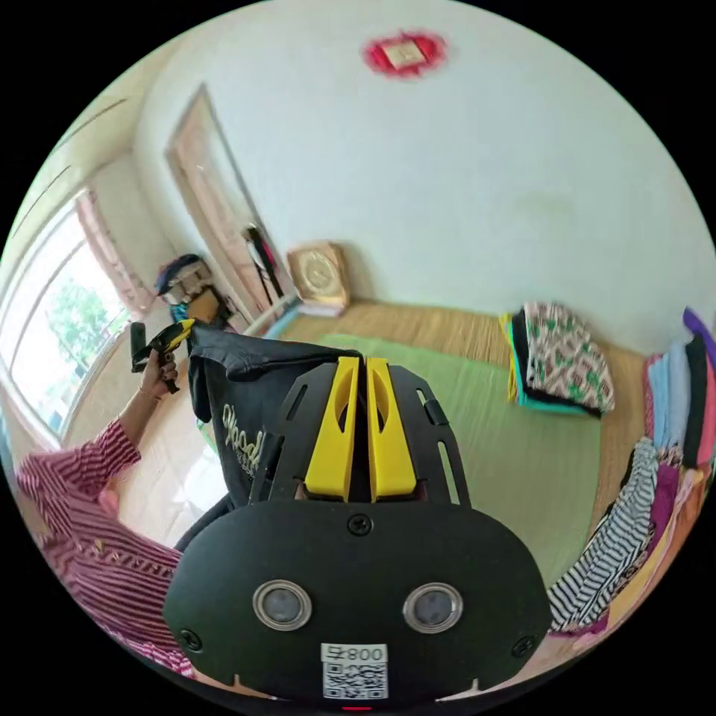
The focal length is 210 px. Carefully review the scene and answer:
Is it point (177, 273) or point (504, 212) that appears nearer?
point (504, 212)

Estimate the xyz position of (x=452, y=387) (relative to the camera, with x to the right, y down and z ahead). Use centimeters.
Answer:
(29.7, 6.8, 61.0)

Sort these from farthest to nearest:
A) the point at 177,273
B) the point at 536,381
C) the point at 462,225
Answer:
1. the point at 177,273
2. the point at 462,225
3. the point at 536,381

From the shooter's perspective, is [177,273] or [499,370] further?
[177,273]

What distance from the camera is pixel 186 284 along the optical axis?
1499 millimetres

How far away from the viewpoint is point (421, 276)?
2.635 feet

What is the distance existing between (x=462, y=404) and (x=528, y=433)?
212 mm

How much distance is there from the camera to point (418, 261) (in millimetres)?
759

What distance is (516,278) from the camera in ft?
1.887

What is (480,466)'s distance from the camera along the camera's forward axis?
44.0 centimetres

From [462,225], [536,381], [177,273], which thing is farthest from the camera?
[177,273]

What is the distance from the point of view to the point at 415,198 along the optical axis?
574mm

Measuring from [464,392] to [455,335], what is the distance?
0.254 metres

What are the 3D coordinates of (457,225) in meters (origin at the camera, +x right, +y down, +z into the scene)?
(0.342, -0.472, 0.571)

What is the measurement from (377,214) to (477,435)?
837mm

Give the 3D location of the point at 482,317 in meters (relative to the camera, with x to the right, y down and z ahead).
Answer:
(0.509, -0.195, 0.751)

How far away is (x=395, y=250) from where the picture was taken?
30.61 inches

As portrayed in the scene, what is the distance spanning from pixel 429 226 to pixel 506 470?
0.796m

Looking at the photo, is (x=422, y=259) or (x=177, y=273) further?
(x=177, y=273)

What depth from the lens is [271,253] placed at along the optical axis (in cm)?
115.1

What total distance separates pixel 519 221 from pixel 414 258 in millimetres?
421

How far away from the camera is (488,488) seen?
1.304 ft

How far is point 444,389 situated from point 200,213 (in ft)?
7.281
